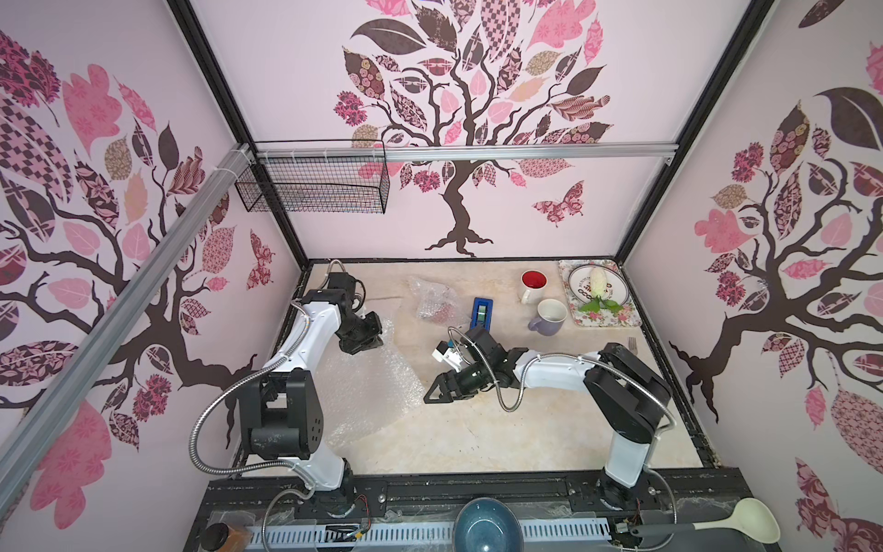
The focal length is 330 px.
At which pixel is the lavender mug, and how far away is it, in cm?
(552, 313), 102.4 cm
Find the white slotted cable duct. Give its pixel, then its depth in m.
(266, 538), 0.703 m
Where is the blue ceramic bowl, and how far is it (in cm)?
(486, 524), 71.3 cm
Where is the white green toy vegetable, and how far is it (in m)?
(598, 278), 1.127 m
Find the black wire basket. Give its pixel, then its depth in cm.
(353, 177), 96.6 cm
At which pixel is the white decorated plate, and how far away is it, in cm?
(617, 289), 112.9 cm
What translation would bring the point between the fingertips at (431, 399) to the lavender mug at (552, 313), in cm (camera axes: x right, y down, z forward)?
36.0, -19.9, 20.0
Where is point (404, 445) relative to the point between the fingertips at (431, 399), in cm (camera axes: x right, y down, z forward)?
-6.6, 11.5, 0.3
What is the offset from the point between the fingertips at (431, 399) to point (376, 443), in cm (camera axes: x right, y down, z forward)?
-13.7, 11.1, 0.8
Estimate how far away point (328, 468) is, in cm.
60.4
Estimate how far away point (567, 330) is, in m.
1.040
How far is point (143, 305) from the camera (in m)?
0.577
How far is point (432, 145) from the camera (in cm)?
94.9
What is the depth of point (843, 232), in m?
0.572
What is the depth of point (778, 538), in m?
0.663
